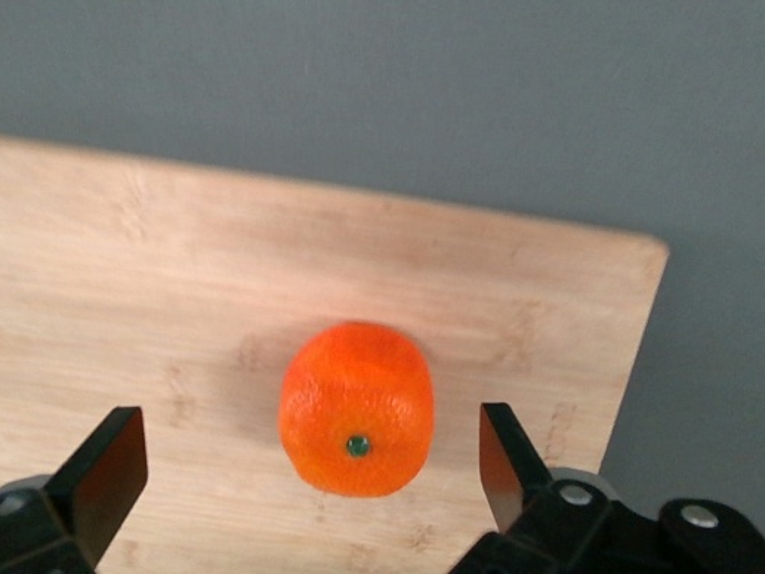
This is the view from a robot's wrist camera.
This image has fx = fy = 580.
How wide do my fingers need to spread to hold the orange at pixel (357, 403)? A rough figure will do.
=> 6 centimeters
